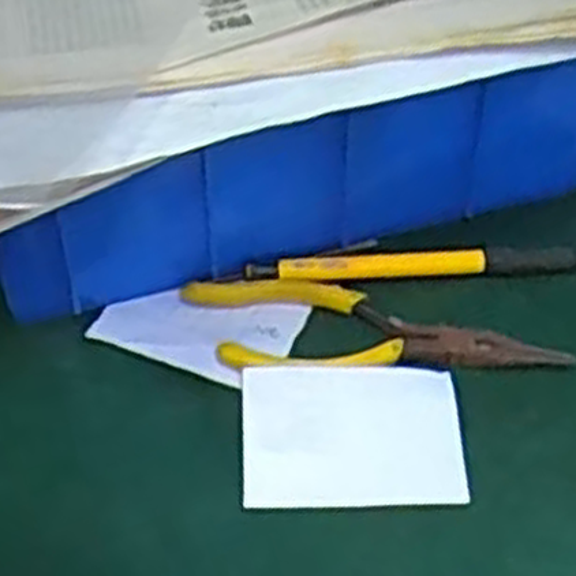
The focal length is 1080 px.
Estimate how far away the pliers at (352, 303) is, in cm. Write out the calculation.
Opposite edges: (216, 353), (574, 355)
Real size across the view ≈ 13.3 cm
Apparent size = √((574 − 216)² + (355 − 353)²) = 358 px
Depth = focal length × real size / apparent size = 1080 × 13.3 / 358 = 40.1 cm
